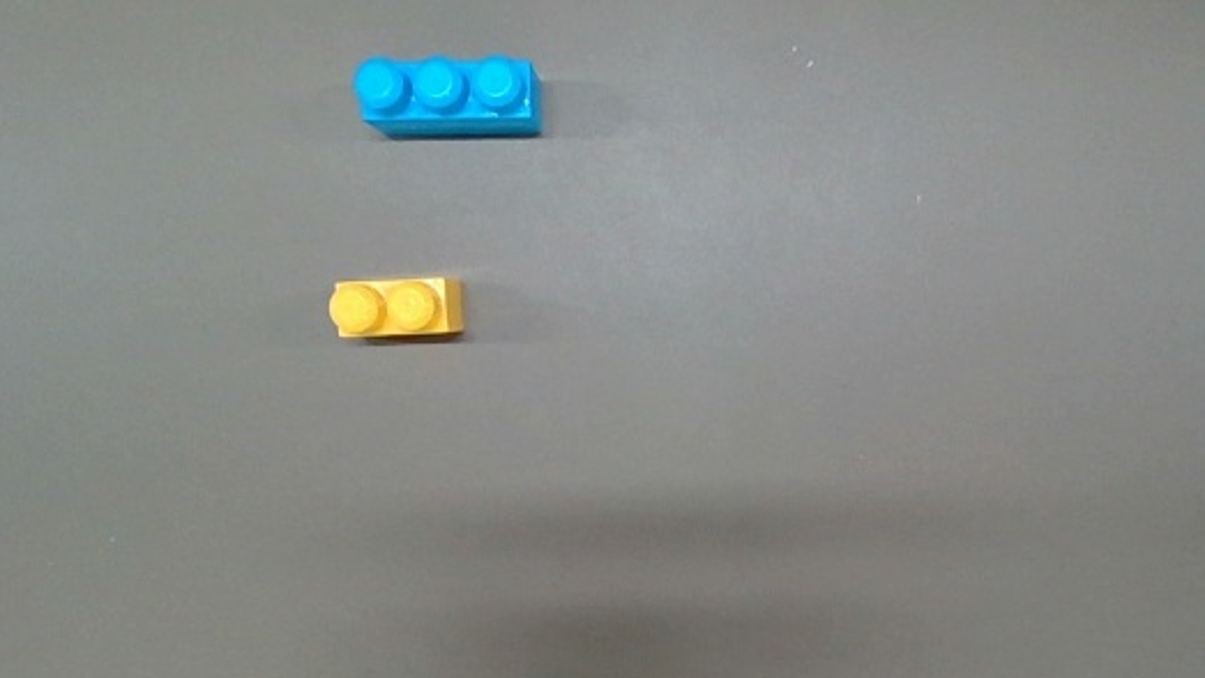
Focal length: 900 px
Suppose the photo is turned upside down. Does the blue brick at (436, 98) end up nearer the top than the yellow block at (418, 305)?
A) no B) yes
A
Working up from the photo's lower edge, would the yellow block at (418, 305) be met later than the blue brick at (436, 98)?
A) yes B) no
B
